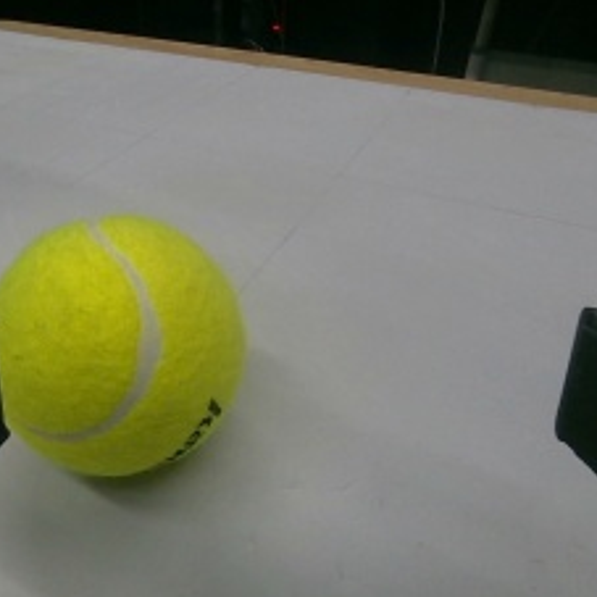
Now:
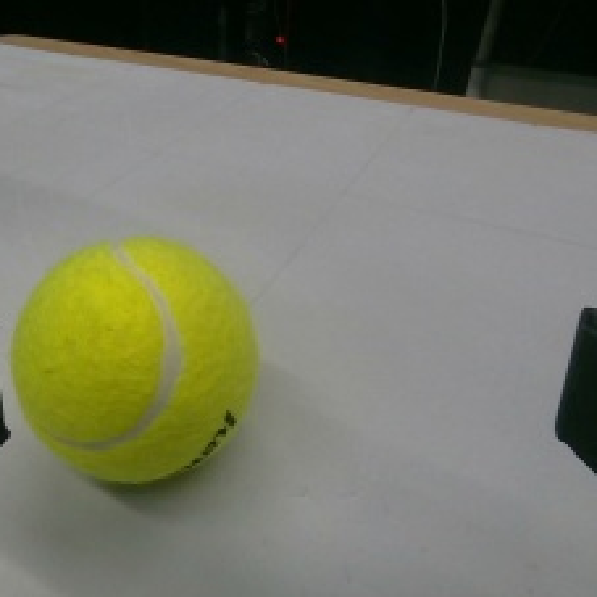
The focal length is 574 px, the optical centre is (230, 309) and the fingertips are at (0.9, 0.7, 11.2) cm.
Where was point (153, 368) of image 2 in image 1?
[129, 353]
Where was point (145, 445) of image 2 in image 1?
[123, 436]
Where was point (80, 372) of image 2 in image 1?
[50, 358]
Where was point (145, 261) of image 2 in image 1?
[123, 240]
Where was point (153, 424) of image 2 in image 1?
[131, 414]
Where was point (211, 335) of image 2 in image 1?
[193, 318]
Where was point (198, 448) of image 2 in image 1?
[181, 439]
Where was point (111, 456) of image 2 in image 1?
[87, 448]
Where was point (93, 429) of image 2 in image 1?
[66, 420]
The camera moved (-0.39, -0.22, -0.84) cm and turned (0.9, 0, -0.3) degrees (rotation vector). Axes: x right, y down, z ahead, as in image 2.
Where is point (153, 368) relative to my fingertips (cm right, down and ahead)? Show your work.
Match in image 1: (129, 353)
Lens distortion: small
Without the rotation = (129, 353) rotated by (-0.9, 0, 0.3) degrees = (129, 362)
Disparity in x = 129 − 153 = -24 px
Pixels from centre = 129 − 230 = -101 px
Depth = (focal length × move right − pixels from centre × move ahead) ÷ disparity = (574 × (-0.39) − (-101) × (-0.84)) ÷ (-24) = (-223.86 − 84.84) ÷ (-24) = -308.7 ÷ (-24) = 12.9 cm
Right of the camera = (x − centre x) × depth ÷ focal length = (153 − 230) × 12.9 ÷ 574 = -1.7 cm
Down from the camera = (y − centre y) × depth ÷ focal length = (368 − 309) × 12.9 ÷ 574 = 1.3 cm
From the fingertips = (right, down, depth) − fingertips = (-1.7, 1.3, 12.9) − (0.9, 0.7, 11.2) = (-2.6, 0.6, 1.7) cm
Between the fingers? maybe
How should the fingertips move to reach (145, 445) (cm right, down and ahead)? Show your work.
Match in image 1: (123, 436)
Lens distortion: small
Without the rotation = (123, 436) rotated by (-0.9, 0, 0.3) degrees = (122, 445)
Disparity in x = 122 − 145 = -23 px
Pixels from centre = 122 − 230 = -108 px
Depth = (focal length × move right − pixels from centre × move ahead) ÷ disparity = (574 × (-0.39) − (-108) × (-0.84)) ÷ (-23) = (-223.86 − 90.72) ÷ (-23) = -314.58 ÷ (-23) = 13.7 cm
Right of the camera = (x − centre x) × depth ÷ focal length = (145 − 230) × 13.7 ÷ 574 = -2.0 cm
Down from the camera = (y − centre y) × depth ÷ focal length = (445 − 309) × 13.7 ÷ 574 = 3.2 cm
From the fingertips = (right, down, depth) − fingertips = (-2.0, 3.2, 13.7) − (0.9, 0.7, 11.2) = (-2.9, 2.5, 2.5) cm
Between the fingers? no
